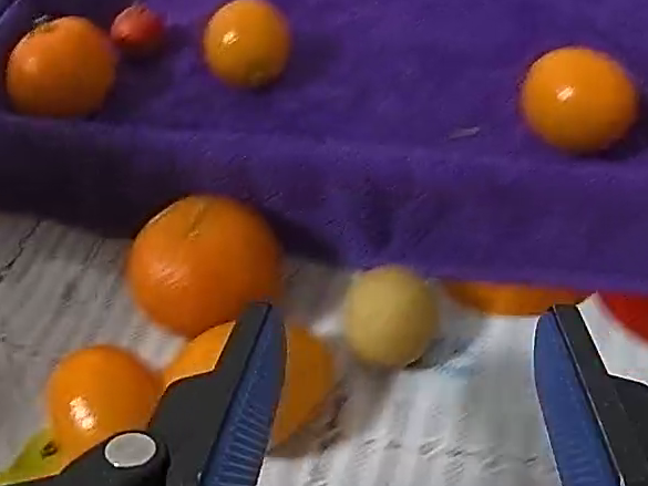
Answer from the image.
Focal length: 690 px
What's the depth to the orange at column 203, row 261? Use mm. A rough figure will do.
163
Verify: width of the yellowish fruit at column 387, row 316 > 40 millimeters?
no
